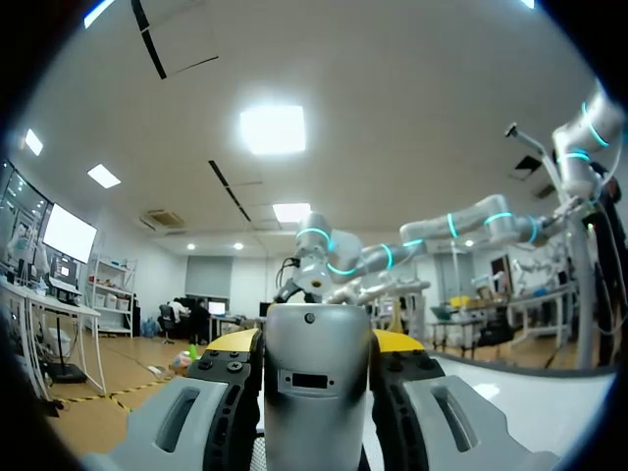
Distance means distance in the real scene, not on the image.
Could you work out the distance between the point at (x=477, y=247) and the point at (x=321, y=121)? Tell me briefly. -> Straight line: 17.9 feet.
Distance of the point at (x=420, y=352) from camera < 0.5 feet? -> yes
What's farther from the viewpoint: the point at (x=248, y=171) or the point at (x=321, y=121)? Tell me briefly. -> My answer is the point at (x=248, y=171).
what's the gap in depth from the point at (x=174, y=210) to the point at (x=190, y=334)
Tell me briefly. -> I'd say 2.5 feet.
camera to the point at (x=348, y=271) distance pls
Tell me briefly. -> Somewhere near 2.2 feet.
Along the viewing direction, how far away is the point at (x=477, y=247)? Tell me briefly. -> Roughly 15.2 feet.
